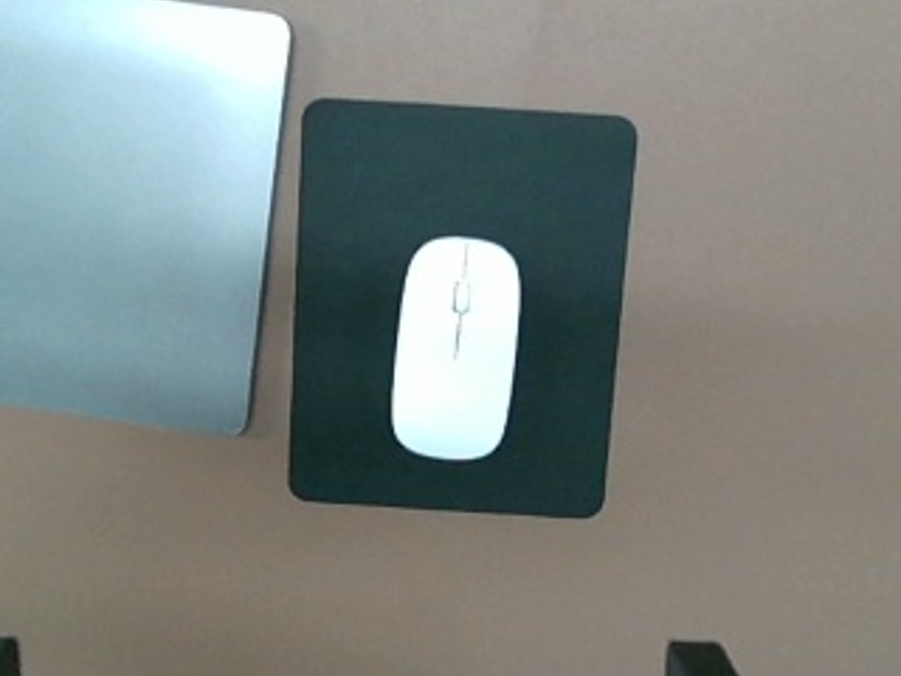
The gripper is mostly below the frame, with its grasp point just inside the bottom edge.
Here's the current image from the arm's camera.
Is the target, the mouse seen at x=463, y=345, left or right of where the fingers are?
right
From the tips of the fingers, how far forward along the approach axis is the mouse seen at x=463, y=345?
about 38.6 centimetres
